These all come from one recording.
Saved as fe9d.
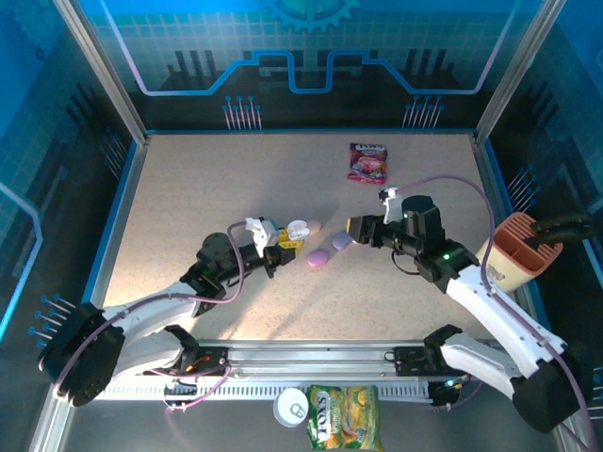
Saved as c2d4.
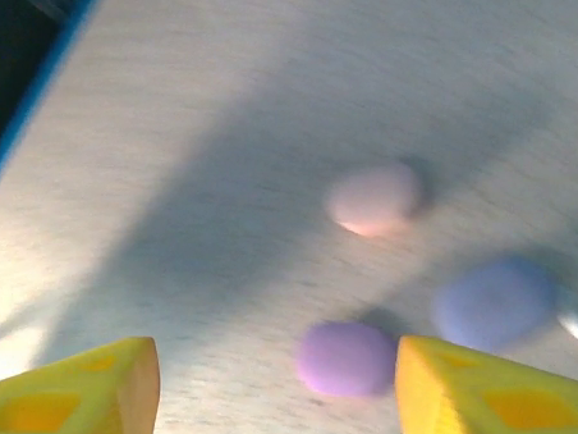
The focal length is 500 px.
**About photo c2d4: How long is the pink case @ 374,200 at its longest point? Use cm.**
Best guess, 6.1 centimeters.

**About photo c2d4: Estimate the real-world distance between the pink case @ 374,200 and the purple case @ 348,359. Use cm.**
9.6 centimeters or so.

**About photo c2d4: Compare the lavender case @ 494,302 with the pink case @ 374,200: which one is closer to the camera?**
Should be the lavender case.

